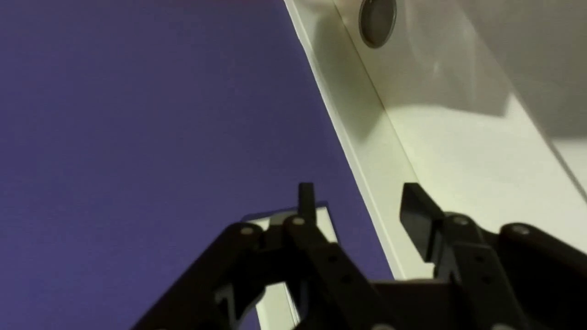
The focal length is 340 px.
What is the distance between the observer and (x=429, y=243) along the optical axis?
0.135 m

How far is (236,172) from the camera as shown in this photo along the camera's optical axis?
0.976 feet

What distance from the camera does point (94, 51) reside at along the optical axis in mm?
308

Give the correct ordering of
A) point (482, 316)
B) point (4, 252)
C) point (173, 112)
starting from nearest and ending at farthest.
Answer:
point (482, 316)
point (4, 252)
point (173, 112)

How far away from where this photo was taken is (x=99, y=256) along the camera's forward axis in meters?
0.244

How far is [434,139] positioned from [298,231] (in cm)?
23.3

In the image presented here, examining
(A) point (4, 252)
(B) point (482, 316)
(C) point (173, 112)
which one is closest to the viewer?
(B) point (482, 316)

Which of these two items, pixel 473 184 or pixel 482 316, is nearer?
pixel 482 316

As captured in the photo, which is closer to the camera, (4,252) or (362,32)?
(4,252)

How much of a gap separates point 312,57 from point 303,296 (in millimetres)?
312

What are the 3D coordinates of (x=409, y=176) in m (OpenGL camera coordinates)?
(0.111, -0.009, -0.326)

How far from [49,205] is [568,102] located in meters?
0.357

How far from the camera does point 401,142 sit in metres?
0.345

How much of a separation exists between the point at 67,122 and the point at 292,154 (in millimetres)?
191

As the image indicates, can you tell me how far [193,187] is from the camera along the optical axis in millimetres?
281

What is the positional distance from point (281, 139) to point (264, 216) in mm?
79

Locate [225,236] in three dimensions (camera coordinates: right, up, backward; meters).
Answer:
(-0.024, -0.024, -0.114)

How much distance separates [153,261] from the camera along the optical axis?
25.1 centimetres

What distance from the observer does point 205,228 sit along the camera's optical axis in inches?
10.64

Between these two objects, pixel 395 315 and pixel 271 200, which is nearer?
pixel 395 315

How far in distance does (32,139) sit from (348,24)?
335 millimetres

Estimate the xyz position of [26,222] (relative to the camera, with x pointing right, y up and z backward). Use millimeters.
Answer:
(-192, -40, -241)

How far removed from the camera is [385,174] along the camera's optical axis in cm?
32.2
